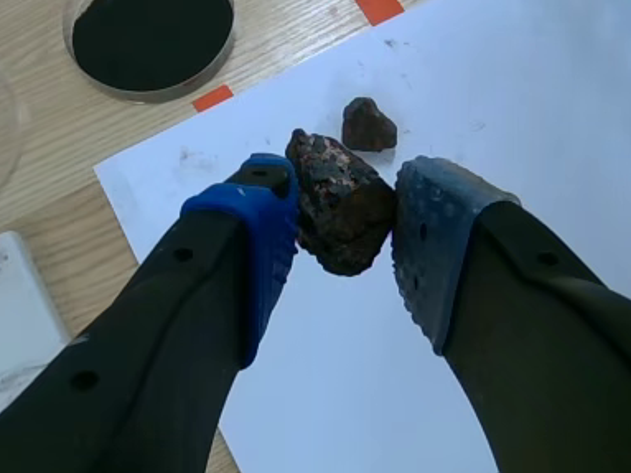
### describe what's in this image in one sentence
Two gripper fingers with blue and grey tips are around a dark, rough rock over a white sheet, with a smaller rock just beyond it and a round dish of black material at the top left.

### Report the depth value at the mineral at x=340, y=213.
13.2 centimetres

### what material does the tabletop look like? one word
Wood

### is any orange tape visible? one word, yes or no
Yes

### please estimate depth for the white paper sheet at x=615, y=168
31.4 centimetres

